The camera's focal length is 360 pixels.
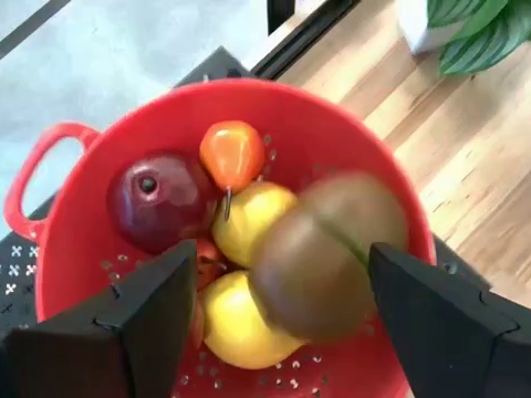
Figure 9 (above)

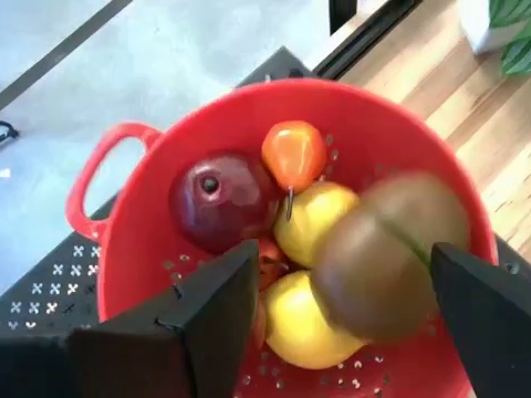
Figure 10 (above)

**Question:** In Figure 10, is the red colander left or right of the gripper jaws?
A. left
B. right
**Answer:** A

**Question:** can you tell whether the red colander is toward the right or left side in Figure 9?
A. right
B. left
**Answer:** B

